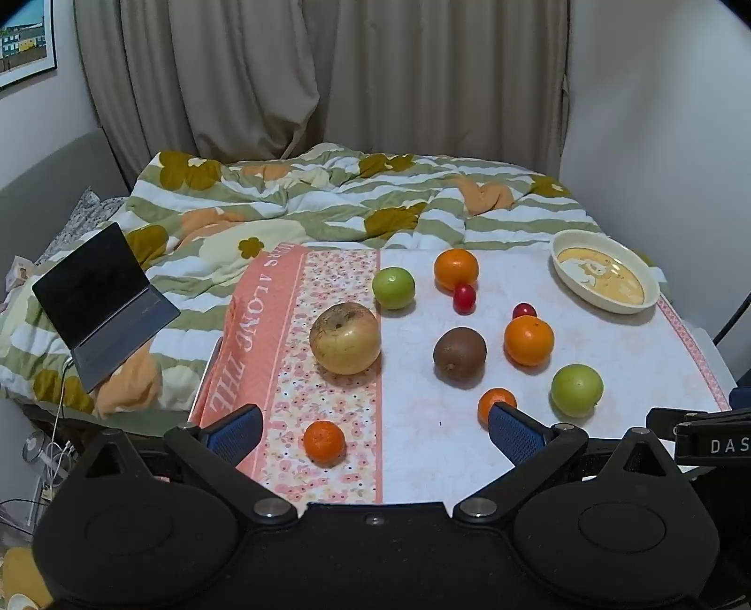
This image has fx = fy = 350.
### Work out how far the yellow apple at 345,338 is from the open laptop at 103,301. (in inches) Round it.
I'd say 30 in.

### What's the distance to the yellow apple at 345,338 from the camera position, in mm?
Its depth is about 323 mm.

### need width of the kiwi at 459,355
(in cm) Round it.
It's about 5 cm across.

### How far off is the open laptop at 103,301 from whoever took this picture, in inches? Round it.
Depth: 28 in.

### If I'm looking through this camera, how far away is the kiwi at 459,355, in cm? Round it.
Its depth is about 33 cm.

